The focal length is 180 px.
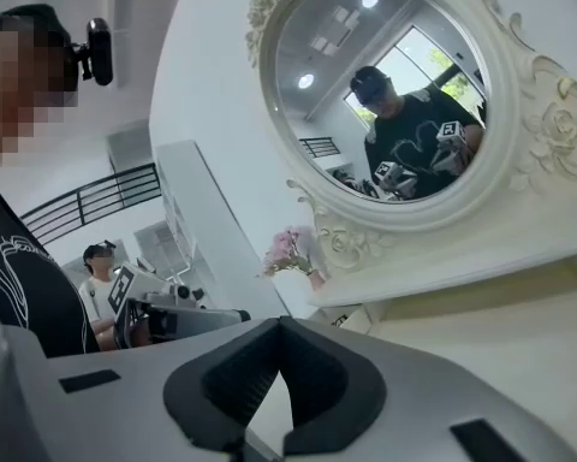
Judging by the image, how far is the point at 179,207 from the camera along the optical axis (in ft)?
2.856

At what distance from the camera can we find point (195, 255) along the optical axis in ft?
3.584

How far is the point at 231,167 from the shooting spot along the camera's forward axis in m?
0.838

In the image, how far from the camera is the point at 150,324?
141 millimetres

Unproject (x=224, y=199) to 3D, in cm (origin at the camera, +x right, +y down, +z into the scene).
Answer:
(-37.4, -18.6, 101.2)

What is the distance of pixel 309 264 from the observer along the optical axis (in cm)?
59.6

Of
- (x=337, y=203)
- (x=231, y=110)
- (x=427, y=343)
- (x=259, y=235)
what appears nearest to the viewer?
(x=427, y=343)

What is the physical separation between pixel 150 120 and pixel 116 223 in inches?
66.84

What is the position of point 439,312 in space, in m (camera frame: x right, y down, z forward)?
(0.285, 0.152, 0.273)

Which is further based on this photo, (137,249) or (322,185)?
(137,249)

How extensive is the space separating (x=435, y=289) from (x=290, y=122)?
0.532 m

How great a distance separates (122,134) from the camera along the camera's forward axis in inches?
108.82

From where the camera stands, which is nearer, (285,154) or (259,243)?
(285,154)

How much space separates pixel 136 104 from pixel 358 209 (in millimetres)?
4888

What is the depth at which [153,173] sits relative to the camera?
2.803 m

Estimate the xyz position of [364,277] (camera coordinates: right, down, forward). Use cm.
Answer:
(18.5, 11.2, 42.0)

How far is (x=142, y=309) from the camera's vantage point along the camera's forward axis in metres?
0.149

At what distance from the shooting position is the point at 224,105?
0.686 metres

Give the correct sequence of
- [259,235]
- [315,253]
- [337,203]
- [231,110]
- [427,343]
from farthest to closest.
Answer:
[259,235] > [231,110] > [315,253] > [337,203] > [427,343]

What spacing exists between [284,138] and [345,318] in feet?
1.610

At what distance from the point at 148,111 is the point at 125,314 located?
466.4 centimetres

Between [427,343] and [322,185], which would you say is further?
[322,185]

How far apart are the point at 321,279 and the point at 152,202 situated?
126.37 inches
